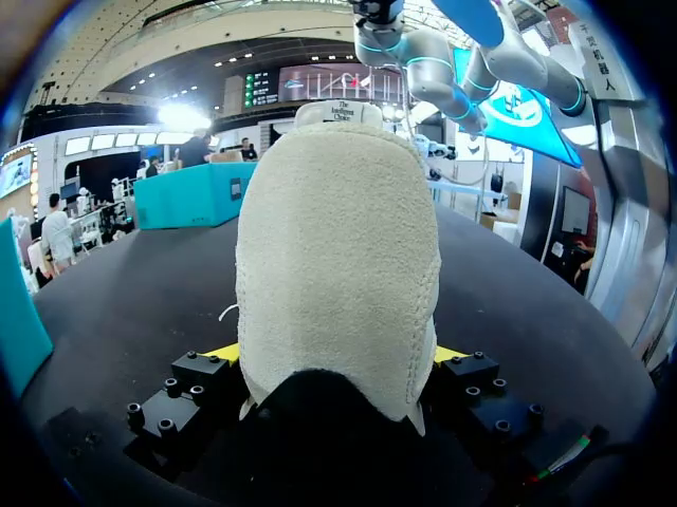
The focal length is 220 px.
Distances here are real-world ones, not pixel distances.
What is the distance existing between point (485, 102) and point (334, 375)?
162.4 centimetres

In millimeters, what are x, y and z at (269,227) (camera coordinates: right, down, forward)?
(-18, -8, 58)

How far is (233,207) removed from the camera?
49.7cm

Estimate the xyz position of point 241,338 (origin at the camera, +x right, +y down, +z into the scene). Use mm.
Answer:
(-31, 26, 65)

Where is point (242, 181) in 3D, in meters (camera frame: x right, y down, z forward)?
(-0.249, -0.207, 0.532)

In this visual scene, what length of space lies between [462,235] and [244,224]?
45.4 cm

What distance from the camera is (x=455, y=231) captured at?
1.402 feet

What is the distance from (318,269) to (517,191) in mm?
3524

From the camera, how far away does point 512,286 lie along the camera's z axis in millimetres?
214

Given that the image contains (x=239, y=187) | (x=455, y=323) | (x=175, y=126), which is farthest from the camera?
(x=175, y=126)

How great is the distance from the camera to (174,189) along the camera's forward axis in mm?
400

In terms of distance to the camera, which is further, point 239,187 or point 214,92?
point 214,92

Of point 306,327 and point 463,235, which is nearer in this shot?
point 306,327

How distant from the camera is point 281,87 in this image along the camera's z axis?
4519 mm

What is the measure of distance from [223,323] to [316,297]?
14.3 centimetres

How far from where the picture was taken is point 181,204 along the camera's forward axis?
41.5cm

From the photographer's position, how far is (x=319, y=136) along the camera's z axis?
0.056 m

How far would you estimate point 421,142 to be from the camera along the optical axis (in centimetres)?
253.6

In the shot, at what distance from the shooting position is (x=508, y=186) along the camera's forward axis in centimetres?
248.4

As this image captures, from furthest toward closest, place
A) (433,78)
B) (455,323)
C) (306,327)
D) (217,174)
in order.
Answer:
(217,174)
(433,78)
(455,323)
(306,327)

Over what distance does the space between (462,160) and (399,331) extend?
4.936 metres

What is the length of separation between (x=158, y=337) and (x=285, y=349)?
156 millimetres

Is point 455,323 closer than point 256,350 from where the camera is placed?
No
